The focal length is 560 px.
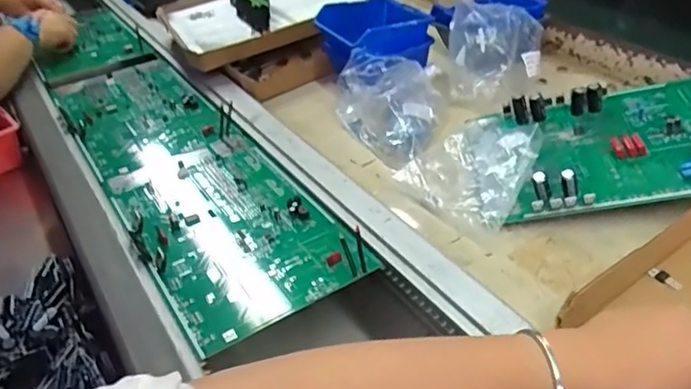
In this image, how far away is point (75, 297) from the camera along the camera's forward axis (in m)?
0.569

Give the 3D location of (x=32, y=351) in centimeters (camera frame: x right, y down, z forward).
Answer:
(-28.6, 14.3, 51.6)

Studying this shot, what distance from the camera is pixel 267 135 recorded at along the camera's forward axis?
75.5cm

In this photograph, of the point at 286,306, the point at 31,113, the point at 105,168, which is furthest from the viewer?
the point at 31,113

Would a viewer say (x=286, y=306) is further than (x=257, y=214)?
No

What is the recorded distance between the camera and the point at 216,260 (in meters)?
0.561

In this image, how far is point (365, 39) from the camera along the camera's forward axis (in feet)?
2.453

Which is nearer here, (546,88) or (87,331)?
(87,331)

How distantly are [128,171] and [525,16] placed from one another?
1.828 feet

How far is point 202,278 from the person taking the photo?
1.788ft

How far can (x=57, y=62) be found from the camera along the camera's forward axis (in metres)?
1.063

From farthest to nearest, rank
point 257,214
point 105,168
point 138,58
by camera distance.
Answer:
point 138,58 → point 105,168 → point 257,214

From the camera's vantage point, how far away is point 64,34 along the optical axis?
3.417 feet

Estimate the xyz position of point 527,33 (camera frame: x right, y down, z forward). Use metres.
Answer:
(0.246, -0.217, 0.761)

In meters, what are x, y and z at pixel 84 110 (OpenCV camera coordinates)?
(-0.398, -0.129, 0.859)

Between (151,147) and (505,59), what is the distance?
1.580 ft

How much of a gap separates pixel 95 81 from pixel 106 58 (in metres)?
0.111

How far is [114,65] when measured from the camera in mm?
1014

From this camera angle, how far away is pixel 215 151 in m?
0.730

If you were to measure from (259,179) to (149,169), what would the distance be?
0.148 m

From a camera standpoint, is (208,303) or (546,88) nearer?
(208,303)

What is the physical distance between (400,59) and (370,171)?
176 millimetres

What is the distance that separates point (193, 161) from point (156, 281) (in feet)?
0.703
